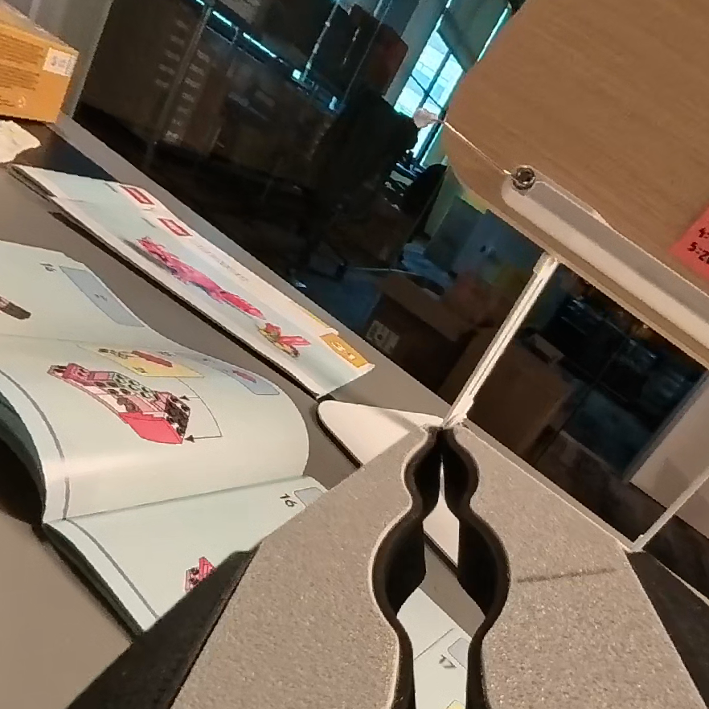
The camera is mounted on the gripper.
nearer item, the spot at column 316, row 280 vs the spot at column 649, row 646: the spot at column 649, row 646
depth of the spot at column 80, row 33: 3.51 m
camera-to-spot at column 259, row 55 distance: 4.10 m
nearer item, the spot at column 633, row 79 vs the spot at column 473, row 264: the spot at column 633, row 79
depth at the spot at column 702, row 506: 3.56 m
